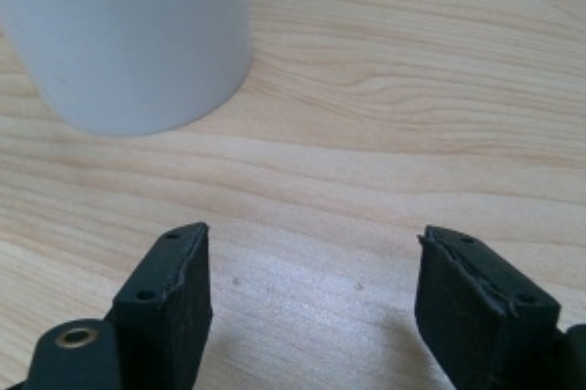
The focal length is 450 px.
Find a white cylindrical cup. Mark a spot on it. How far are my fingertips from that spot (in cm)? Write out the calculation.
Where the fingertips would meet: pixel (314, 270), depth ~ 11.2 cm
White cylindrical cup: pixel (137, 64), depth ~ 13.0 cm
Ahead = object depth - fingertip depth = 13.0 - 11.2 = 1.8 cm
Right of the fingertips ~ -5.0 cm
Down from the fingertips ~ -6.0 cm
Total distance = sqrt(ahead**2 + right**2 + down**2) = sqrt(1.8**2 + (-5.0)**2 + (-6.0)**2) = 8.0 cm
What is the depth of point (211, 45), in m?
0.141
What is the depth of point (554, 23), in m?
0.178
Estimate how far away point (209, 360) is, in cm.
11.0
